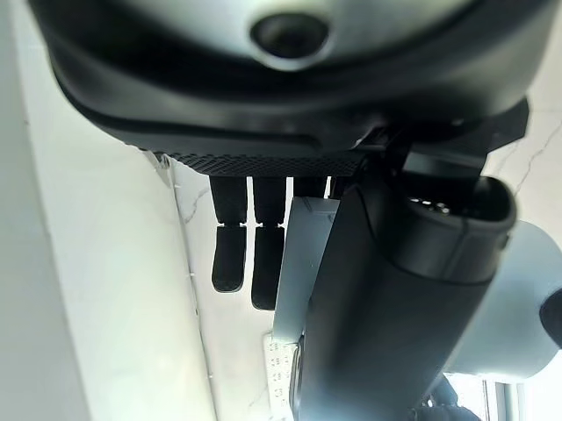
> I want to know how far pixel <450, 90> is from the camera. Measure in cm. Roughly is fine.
5cm
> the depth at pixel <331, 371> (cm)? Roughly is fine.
7cm
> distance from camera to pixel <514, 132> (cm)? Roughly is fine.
6cm
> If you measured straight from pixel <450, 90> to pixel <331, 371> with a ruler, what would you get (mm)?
72mm
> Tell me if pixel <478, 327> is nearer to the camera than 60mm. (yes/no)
no
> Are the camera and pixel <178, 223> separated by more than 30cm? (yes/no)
yes
